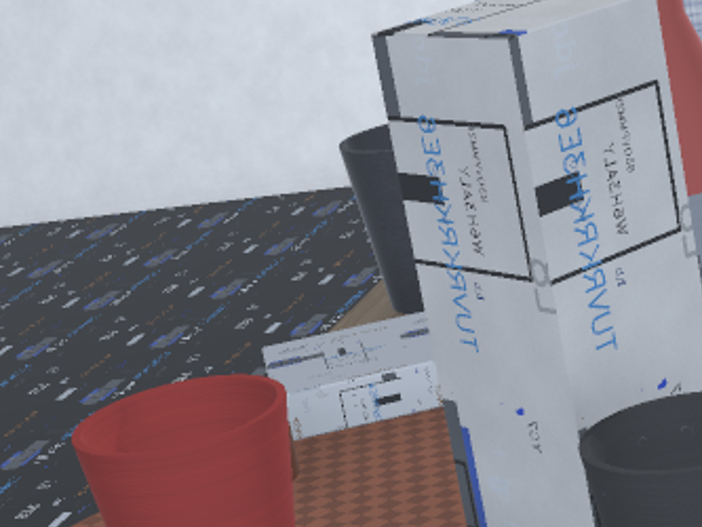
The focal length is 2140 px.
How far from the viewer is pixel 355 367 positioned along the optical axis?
95.8cm

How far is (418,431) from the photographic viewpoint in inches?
36.50

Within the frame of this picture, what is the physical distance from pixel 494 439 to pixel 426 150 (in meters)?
0.101

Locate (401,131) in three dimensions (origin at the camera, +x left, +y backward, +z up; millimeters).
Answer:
(-17, -707, 44)

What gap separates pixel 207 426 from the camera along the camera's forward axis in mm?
780

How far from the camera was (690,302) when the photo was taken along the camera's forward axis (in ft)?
2.307

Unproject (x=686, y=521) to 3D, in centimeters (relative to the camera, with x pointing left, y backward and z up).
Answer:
(-9.7, -61.7, -7.5)

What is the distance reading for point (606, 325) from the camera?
682 mm

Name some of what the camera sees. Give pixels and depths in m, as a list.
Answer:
- cup (696,504): 0.615 m
- box (544,254): 0.665 m

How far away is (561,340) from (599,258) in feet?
0.097

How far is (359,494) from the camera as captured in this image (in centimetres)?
86.9

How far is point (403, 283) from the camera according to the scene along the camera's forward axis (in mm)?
1096

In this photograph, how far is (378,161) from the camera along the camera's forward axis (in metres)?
1.070
